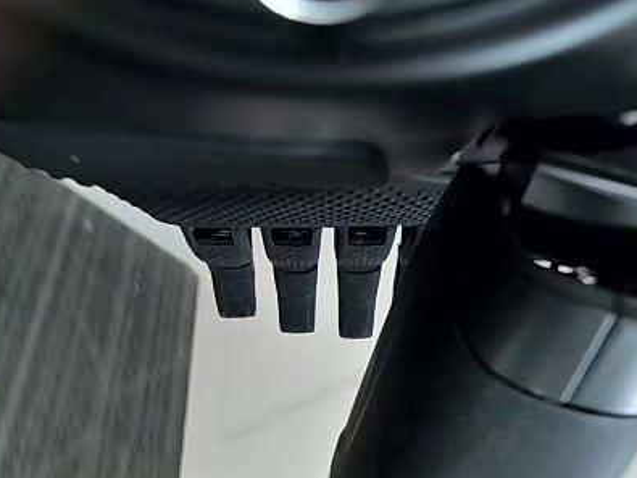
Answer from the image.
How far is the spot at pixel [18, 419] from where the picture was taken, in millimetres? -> 655
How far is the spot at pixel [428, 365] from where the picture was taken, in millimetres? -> 62
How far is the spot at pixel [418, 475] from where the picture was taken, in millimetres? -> 66
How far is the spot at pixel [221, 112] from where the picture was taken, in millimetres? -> 58
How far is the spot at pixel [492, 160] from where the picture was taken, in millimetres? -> 63
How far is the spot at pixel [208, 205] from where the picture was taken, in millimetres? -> 99
